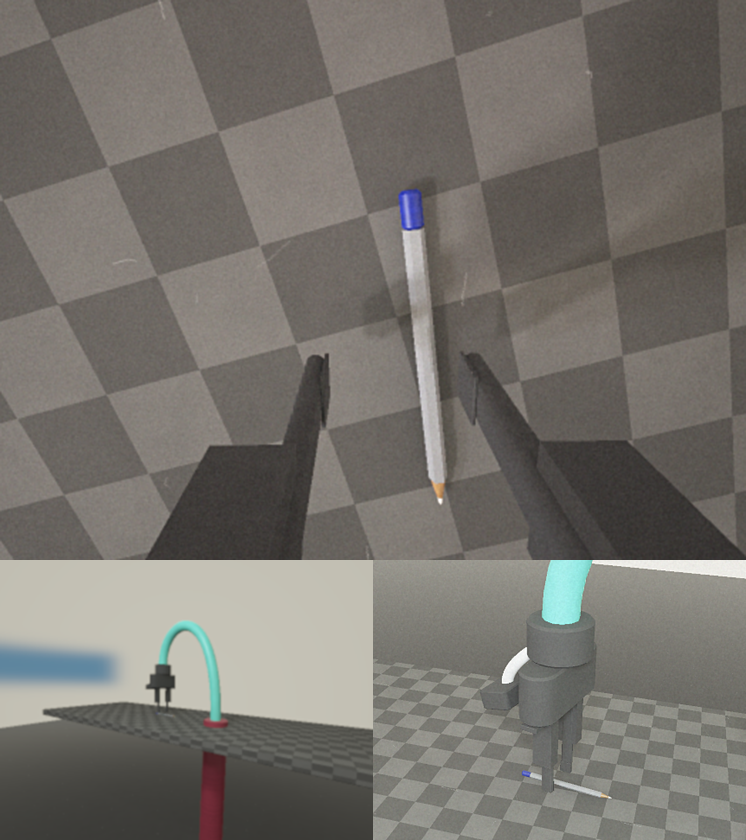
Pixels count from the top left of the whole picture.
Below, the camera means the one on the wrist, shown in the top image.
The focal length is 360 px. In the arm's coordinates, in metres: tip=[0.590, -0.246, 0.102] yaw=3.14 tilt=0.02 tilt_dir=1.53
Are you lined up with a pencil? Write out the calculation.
Pencil: at (423, 335)
Going straight down, the gripper lands at: (389, 347)
Offset right in the picture ≈ 0.011 m
Offset up in the picture ≈ 0.008 m
Picture right, in the arm's axes = (cos(yaw), sin(yaw)) = (cos(3.14), sin(3.14)) = (-1.000, 0.002)
Picture up, in the arm's axes = (-sin(yaw), cos(yaw)) = (-0.002, -1.000)
Move = offset right · picture right + offset up · picture up = 0.011 · (-1.000, 0.002) + 0.008 · (-0.002, -1.000) = (-0.011, -0.008) m
New position = tip + move = (0.590, -0.246) + (-0.011, -0.008) = (0.579, -0.254) m
Length of the move = √((-0.011)² + (-0.008)²) = 0.014 m
Lined up (within 0.02 m)? 0.014 < 0.02, so yes
